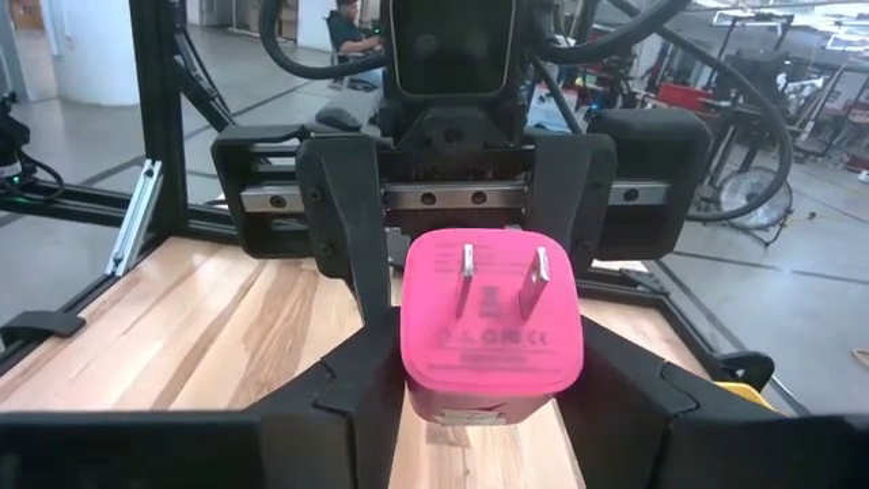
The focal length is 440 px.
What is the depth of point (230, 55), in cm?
560.8
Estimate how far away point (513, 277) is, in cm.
8.9
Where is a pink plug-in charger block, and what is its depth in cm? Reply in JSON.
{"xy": [490, 303], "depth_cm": 8.6}
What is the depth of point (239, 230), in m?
0.18
